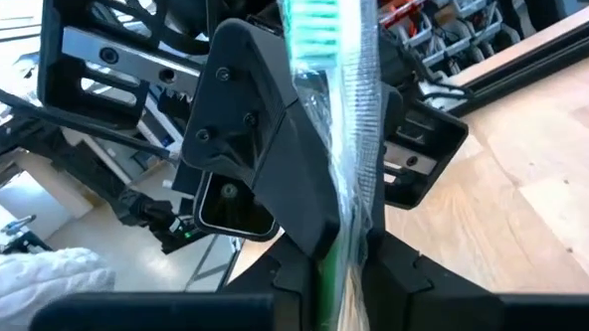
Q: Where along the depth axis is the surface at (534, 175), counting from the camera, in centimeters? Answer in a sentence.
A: In this image, the depth of the surface at (534, 175) is roughly 32.9 cm.
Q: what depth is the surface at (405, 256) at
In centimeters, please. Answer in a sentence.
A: The distance from the camera to the surface at (405, 256) is 7.2 cm.
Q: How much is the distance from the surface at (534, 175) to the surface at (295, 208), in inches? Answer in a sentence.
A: In the real scene, the surface at (534, 175) and the surface at (295, 208) are separated by 13.8 in, point to point.
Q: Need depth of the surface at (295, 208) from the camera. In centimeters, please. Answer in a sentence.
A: Measured from the camera, the surface at (295, 208) is 8.4 cm away.
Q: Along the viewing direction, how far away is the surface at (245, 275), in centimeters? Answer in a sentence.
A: Looking through the camera, the surface at (245, 275) is about 6.4 cm away.
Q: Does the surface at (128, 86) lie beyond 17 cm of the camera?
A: No
